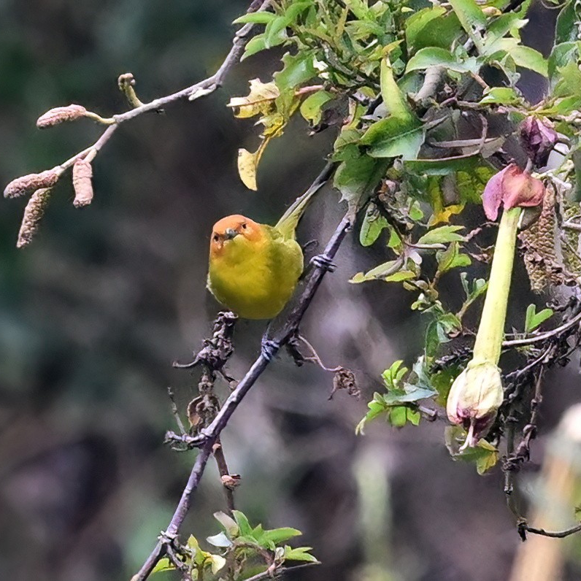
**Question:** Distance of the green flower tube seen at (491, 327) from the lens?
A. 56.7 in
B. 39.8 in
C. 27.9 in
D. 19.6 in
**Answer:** C

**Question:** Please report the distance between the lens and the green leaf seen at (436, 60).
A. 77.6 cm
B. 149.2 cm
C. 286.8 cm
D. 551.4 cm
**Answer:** A

